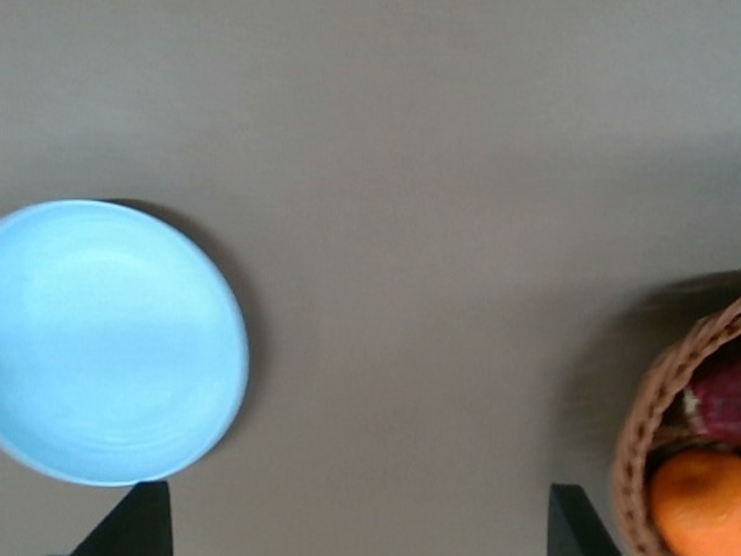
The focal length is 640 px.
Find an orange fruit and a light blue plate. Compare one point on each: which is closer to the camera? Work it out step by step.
Orange fruit: pixel (708, 495), depth ≈ 39.5 cm
Light blue plate: pixel (94, 342), depth ≈ 43.7 cm
Depths: 39.5 < 43.7
Closer to the camera: orange fruit
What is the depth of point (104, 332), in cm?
43.6
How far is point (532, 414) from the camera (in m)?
0.46
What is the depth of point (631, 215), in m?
0.42
